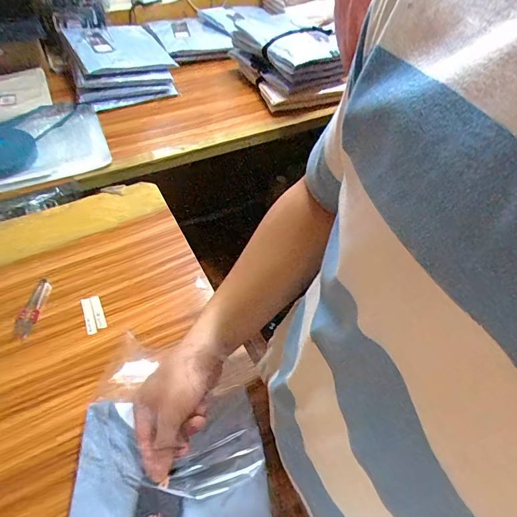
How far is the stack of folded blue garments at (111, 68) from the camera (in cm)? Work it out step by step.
Opposite edges: (69, 64), (178, 65)
True size ≈ 28.3 cm
Size in pixels = √((178 - 69)² + (65 - 64)²) = 109 px
Focal length ≈ 380 px
Depth = focal length × true size / size in pixels = 380 × 28.3 / 109 = 98.7 cm
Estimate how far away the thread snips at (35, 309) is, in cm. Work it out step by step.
Opposite edges: (49, 282), (16, 337)
True size ≈ 9.5 cm
Size in pixels = √((49 - 16)² + (337 - 282)²) = 64 px
Depth = focal length × true size / size in pixels = 380 × 9.5 / 64 = 56.4 cm
